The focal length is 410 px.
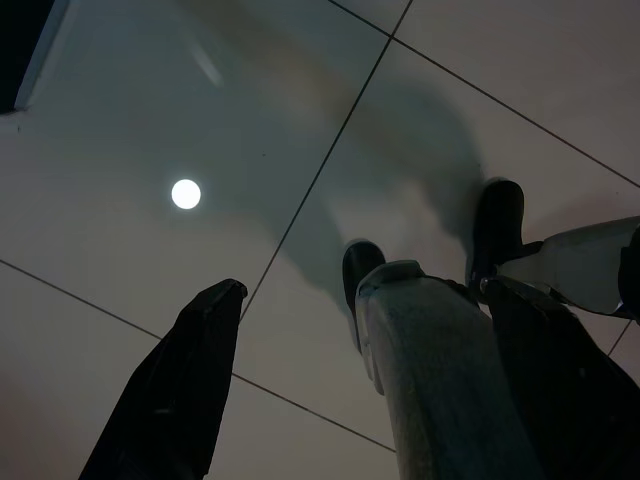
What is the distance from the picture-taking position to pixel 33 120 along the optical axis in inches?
23.81

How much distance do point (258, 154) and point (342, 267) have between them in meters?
0.219

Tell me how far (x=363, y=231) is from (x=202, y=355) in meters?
0.568

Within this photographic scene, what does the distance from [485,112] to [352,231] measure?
0.278 meters

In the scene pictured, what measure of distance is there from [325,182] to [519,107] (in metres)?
0.326

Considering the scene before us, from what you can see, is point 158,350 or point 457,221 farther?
point 457,221

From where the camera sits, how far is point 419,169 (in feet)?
2.077

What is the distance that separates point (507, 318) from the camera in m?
0.102

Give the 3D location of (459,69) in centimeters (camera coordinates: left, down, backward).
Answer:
(-20.0, -26.0, -61.5)

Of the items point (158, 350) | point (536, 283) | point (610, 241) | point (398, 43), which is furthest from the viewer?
point (398, 43)

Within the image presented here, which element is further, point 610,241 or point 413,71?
point 413,71

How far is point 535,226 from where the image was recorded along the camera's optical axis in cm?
65.9

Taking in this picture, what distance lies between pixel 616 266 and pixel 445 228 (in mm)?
314

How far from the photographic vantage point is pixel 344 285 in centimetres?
65.0

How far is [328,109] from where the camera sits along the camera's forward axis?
0.610 m

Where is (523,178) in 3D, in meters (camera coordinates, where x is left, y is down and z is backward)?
(-0.313, -0.098, -0.647)

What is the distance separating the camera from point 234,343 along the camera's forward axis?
0.105 m

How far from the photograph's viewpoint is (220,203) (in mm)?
621

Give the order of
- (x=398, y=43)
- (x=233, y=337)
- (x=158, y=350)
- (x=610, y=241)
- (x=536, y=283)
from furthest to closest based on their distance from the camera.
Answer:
1. (x=398, y=43)
2. (x=536, y=283)
3. (x=610, y=241)
4. (x=233, y=337)
5. (x=158, y=350)

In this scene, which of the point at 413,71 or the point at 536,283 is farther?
the point at 413,71

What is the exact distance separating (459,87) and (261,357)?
1.742ft

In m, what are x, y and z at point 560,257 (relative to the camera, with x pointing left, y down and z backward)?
(-0.248, 0.019, -0.431)

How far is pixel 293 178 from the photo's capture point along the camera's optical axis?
0.621 m
